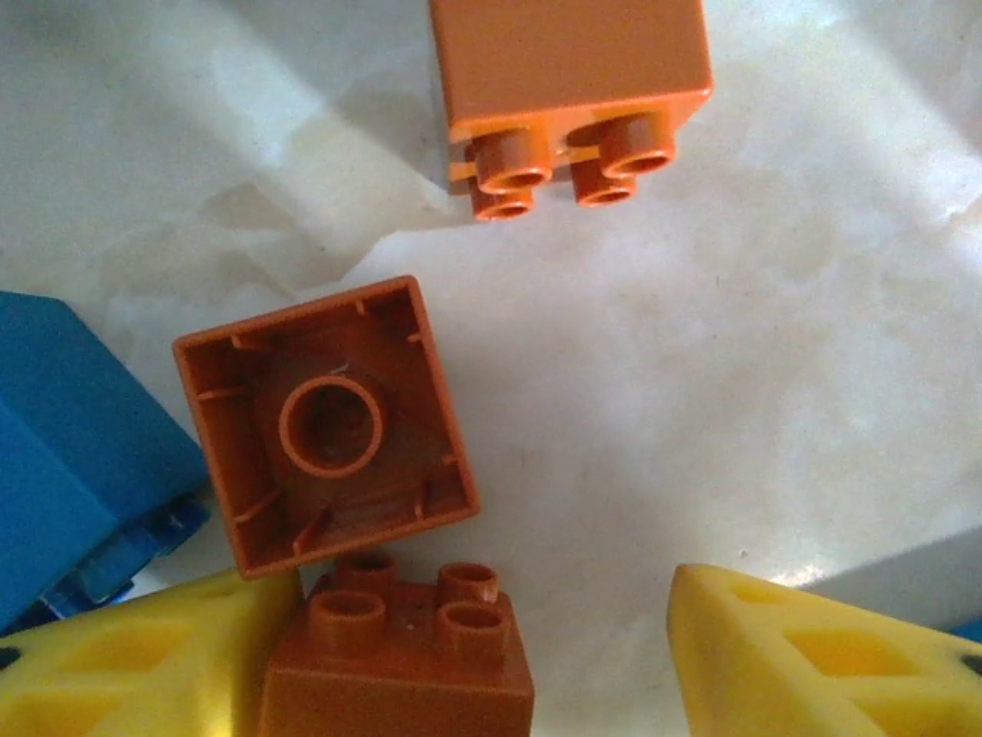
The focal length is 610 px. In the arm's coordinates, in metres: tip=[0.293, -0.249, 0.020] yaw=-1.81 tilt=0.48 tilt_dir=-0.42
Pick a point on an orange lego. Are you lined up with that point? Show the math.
Orange lego: at (577, 88)
Spot straight below the gripper: (486, 594)
Gap right in the picture ≈ 0.007 m
Gap up in the picture ≈ 0.067 m
Picture right, in the arm's axes = (cos(yaw), sin(yaw)) = (cos(-1.81), sin(-1.81)) = (-0.237, -0.972)
Picture up, in the arm's axes = (-sin(yaw), cos(yaw)) = (0.972, -0.237)
Move = gap right * picture right + gap up * picture up = 0.007 * (-0.237, -0.972) + 0.067 * (0.972, -0.237) = (0.063, -0.023) m
Target = tip + move = (0.293, -0.249) + (0.063, -0.023) = (0.356, -0.272) m
Length of the move = sqrt(0.063^2 + (-0.023)^2) = 0.067 m
Lined up (within 0.02 m)? 0.067 >= 0.02, so no
